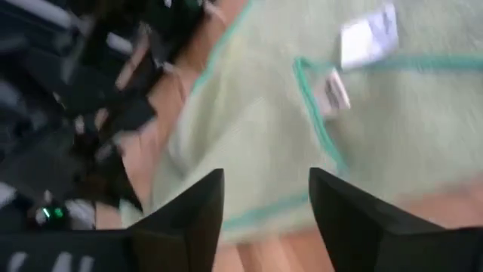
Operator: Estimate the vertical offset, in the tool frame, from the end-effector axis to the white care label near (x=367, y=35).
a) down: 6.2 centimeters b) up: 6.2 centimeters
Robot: b) up: 6.2 centimeters
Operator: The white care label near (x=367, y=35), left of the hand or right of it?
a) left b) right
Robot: b) right
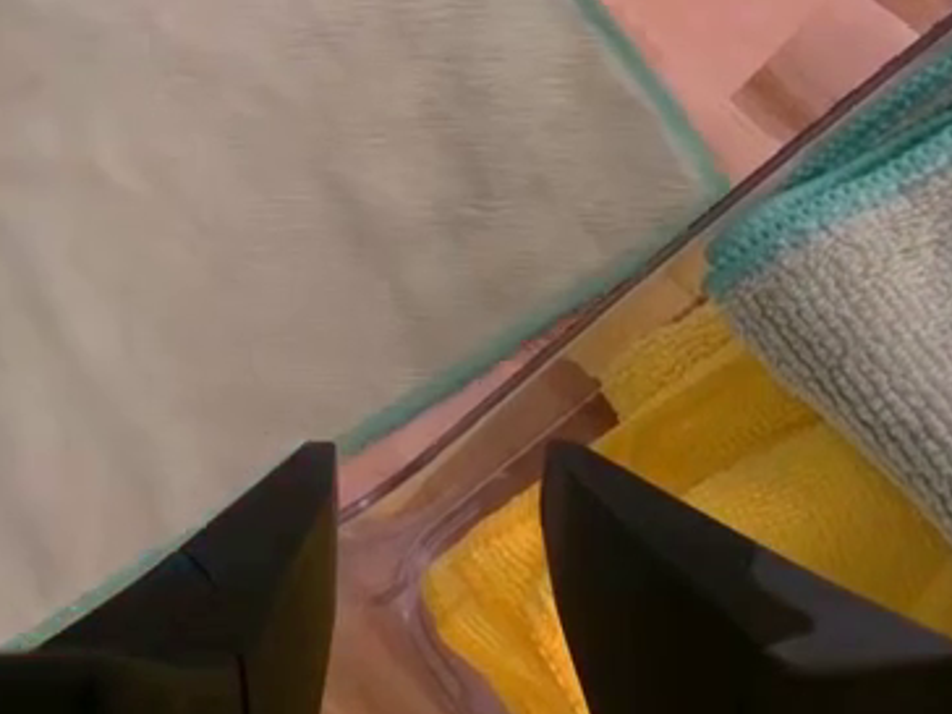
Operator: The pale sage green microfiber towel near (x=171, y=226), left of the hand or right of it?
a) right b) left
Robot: b) left
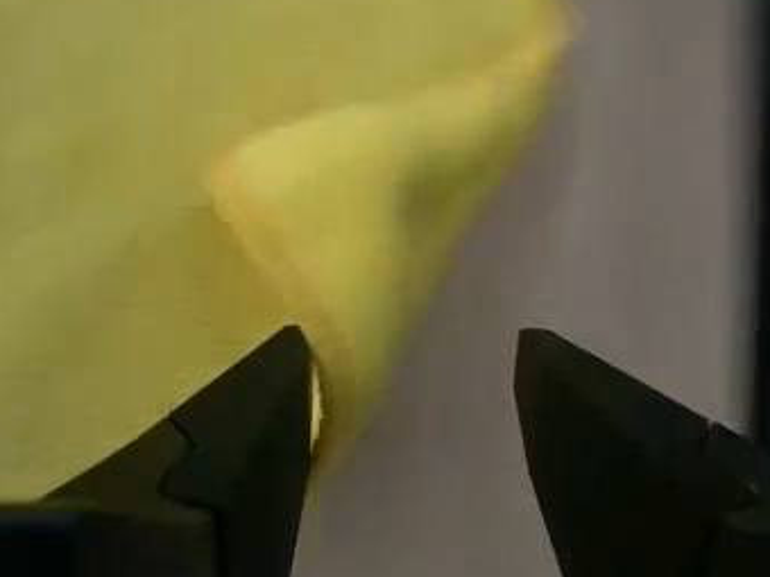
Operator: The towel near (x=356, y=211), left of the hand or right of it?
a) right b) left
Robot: b) left
